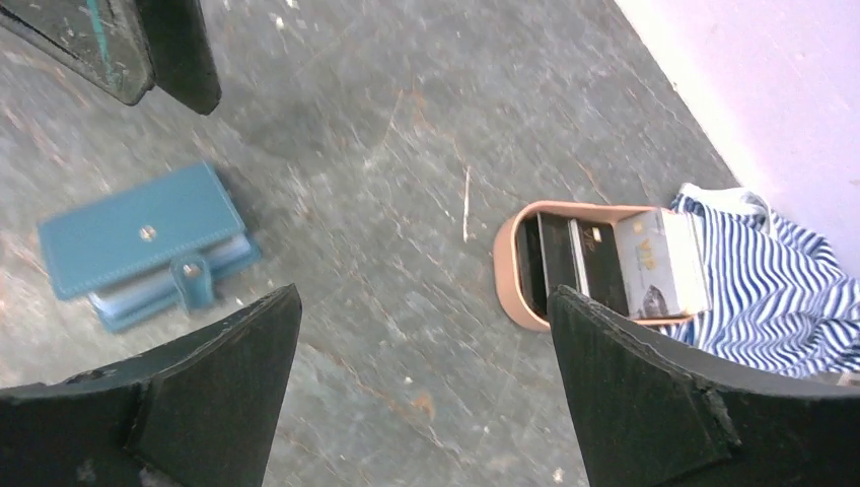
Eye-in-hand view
Q1. Lateral avoidance of the striped cloth @ 780,325: which direction should the gripper move?
A1. Left

Q2. What is the camera-frame offset (left/right, up/down, forward/back) of the wallet @ 141,249 relative to the striped cloth @ 780,325? In cm, please.
A2. Left by 50.3 centimetres, up by 7.3 centimetres and back by 14.7 centimetres

